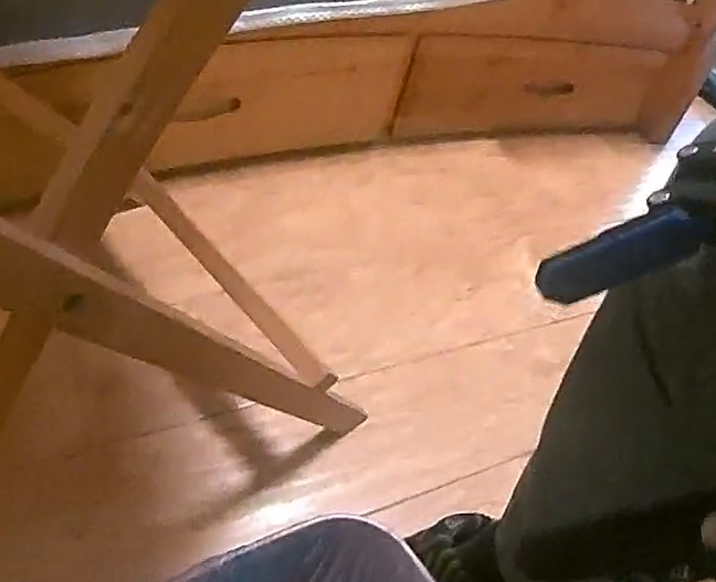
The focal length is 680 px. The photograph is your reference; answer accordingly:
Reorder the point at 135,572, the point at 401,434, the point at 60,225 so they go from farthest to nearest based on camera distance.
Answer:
the point at 401,434 → the point at 135,572 → the point at 60,225

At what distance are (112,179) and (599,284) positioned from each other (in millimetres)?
242

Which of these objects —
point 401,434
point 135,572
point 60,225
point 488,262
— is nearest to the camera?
point 60,225

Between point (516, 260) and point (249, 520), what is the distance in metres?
0.591

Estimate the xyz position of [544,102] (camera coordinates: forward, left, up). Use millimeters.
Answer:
(1232, -350, 364)

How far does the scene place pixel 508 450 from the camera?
846mm

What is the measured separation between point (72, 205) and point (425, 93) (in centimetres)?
86.5

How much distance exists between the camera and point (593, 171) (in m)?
1.282

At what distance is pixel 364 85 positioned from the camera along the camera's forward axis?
103.9 centimetres

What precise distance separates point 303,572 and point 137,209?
0.678 meters

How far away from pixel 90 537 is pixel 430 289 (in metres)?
0.575

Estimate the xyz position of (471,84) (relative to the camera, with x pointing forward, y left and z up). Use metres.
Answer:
(1.128, -0.193, 0.357)

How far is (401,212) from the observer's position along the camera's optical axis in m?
1.082

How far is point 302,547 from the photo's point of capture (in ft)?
1.527

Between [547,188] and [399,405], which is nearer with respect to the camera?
[399,405]

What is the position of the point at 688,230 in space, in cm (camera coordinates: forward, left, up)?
(22.5, -11.8, 2.5)

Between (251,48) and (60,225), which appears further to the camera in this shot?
(251,48)

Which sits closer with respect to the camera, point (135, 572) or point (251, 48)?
point (135, 572)

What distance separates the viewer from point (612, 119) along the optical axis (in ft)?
4.471

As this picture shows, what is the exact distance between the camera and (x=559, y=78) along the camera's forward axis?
119.3cm

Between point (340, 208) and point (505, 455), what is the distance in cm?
45.4

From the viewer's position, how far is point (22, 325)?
33.2cm

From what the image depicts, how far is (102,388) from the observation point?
0.803m
